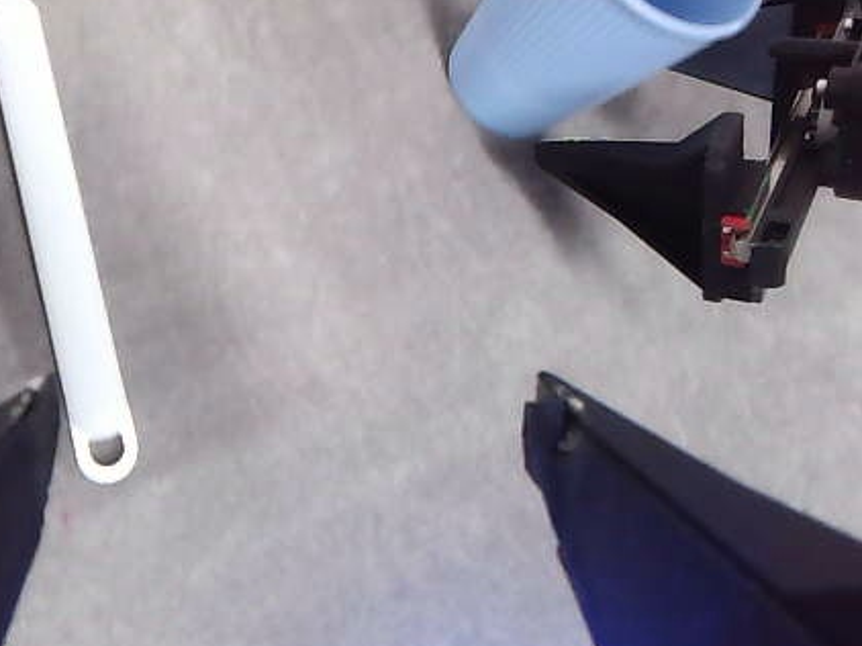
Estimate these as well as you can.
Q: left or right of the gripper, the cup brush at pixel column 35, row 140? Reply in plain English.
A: The side of the gripper that the cup brush at pixel column 35, row 140 is on is the left.
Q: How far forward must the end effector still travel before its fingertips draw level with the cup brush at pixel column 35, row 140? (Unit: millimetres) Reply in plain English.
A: Along the tool axis, the cup brush at pixel column 35, row 140 sits beyond the tool tip by 186 millimetres.
